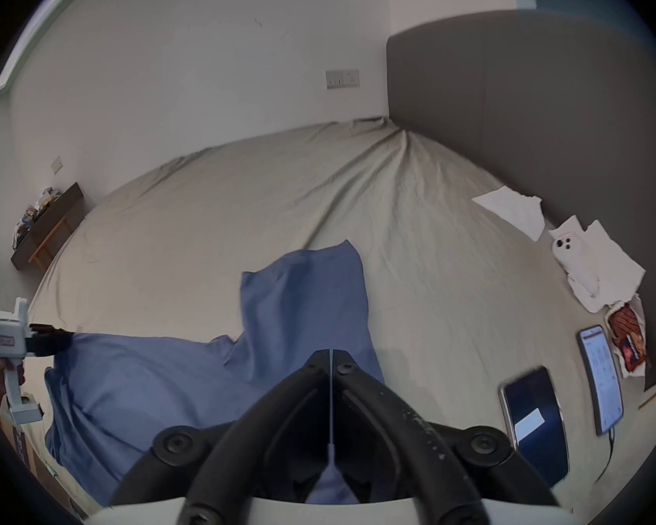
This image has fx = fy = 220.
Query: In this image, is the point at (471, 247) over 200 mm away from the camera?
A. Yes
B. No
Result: A.
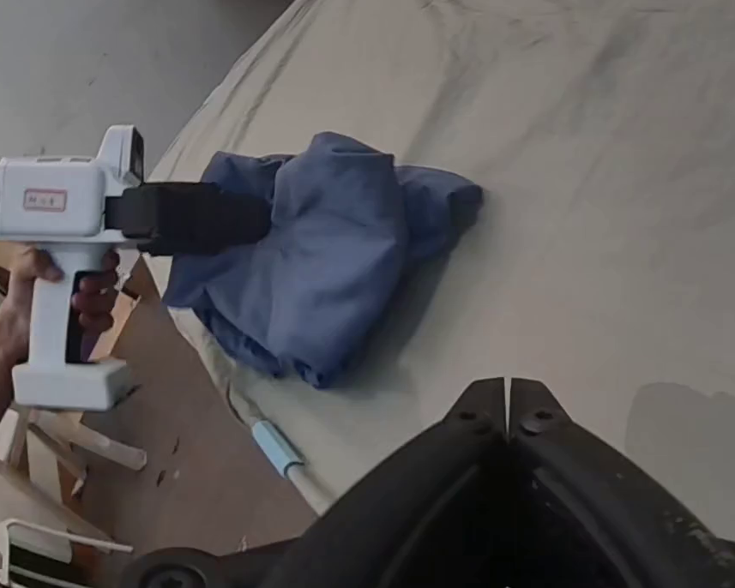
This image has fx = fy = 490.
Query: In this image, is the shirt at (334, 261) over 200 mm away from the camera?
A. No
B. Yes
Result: B.
